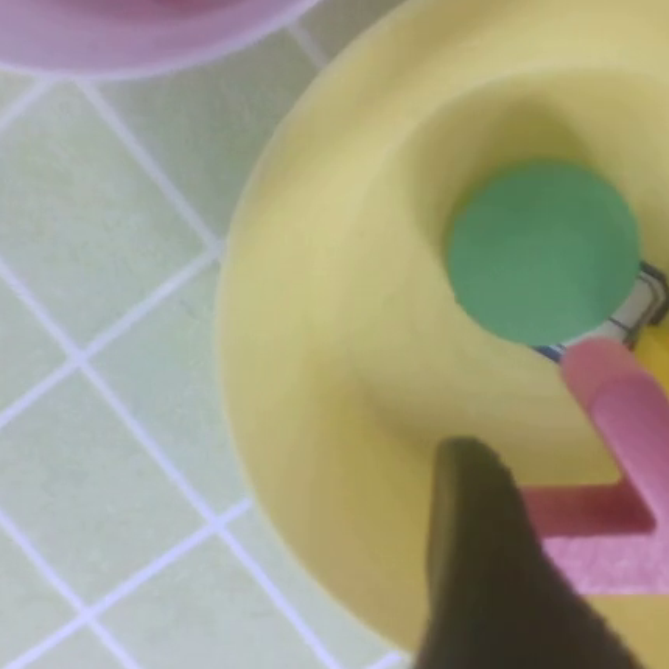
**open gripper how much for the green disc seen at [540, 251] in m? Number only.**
0.037

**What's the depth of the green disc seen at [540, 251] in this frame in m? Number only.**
0.181

